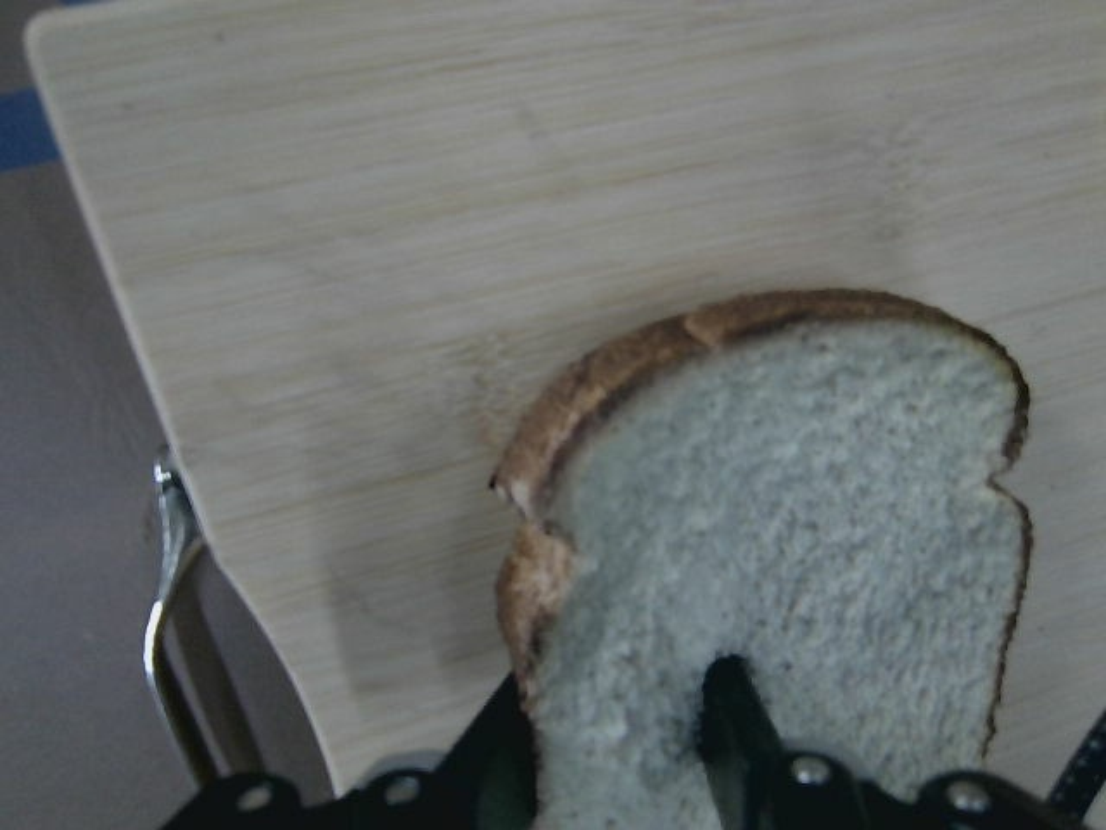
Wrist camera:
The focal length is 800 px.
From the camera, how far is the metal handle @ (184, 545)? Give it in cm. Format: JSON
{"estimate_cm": 13.2}

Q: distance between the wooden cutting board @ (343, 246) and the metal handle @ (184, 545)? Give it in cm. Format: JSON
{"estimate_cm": 5.8}

